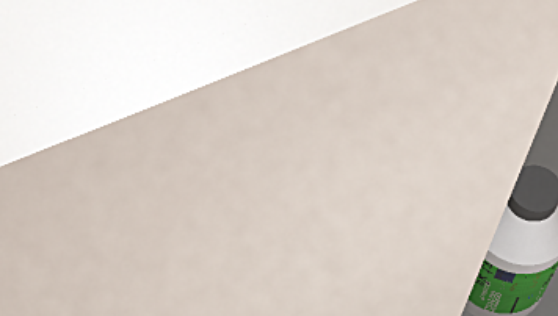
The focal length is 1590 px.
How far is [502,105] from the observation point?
0.569 m

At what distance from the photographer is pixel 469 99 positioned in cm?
55.0

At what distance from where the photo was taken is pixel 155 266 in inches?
21.50

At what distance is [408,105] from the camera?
531 mm

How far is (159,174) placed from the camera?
0.487 m
